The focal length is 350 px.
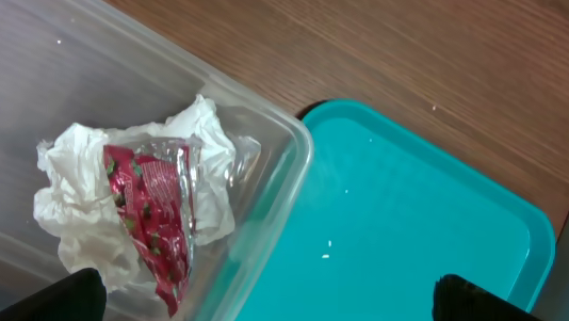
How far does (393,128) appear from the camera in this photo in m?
0.323

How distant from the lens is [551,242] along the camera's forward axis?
36.6cm

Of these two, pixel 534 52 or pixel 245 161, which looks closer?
pixel 245 161

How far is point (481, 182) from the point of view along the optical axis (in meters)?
0.352

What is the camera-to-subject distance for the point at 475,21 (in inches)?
14.02

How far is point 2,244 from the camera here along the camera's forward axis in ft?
0.861

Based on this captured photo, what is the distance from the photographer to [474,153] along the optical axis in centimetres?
35.9

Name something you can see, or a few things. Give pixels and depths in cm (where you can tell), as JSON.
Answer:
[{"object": "crumpled white napkin", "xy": [83, 187], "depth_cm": 24.1}, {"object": "teal serving tray", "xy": [419, 240], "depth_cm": 34.4}, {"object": "clear tub", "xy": [286, 175]}]

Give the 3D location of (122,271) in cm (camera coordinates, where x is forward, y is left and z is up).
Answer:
(26.3, 12.7, -8.7)

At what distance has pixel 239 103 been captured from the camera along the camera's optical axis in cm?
28.2

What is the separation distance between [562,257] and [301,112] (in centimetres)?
32.3

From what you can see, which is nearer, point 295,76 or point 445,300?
point 445,300

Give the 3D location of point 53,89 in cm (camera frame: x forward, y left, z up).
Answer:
(26.8, 18.5, 5.7)

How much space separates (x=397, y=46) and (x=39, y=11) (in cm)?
31.0

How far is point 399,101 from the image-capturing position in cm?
33.9

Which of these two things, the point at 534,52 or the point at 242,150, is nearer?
the point at 242,150

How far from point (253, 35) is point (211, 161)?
122 millimetres

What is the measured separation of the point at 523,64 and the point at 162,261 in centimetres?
40.1
